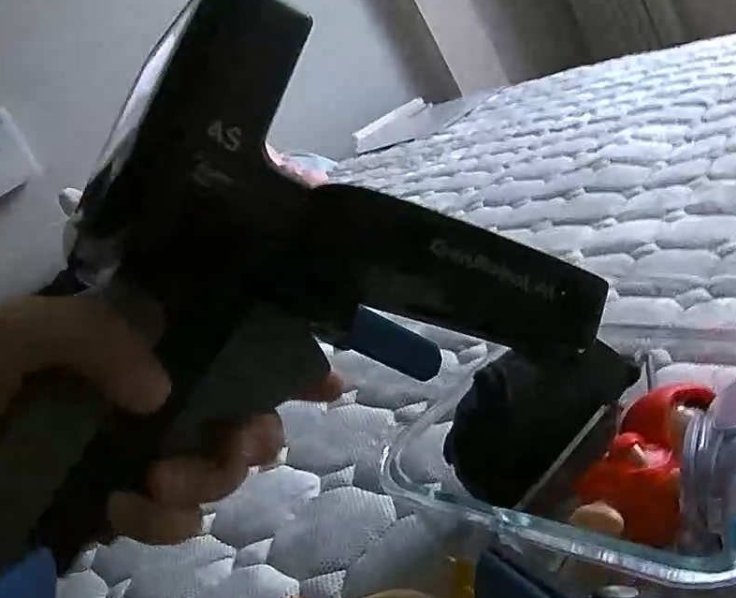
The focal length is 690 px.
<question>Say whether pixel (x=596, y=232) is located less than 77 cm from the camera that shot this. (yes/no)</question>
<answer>Yes.</answer>
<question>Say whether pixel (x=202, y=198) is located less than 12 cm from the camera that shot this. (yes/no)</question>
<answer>No.</answer>
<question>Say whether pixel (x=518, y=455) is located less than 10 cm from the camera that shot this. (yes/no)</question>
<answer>No.</answer>
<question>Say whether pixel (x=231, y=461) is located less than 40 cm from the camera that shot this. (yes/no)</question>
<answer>Yes.</answer>
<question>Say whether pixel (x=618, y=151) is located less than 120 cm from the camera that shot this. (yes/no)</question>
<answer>Yes.</answer>
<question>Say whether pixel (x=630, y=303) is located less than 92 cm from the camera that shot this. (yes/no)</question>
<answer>Yes.</answer>
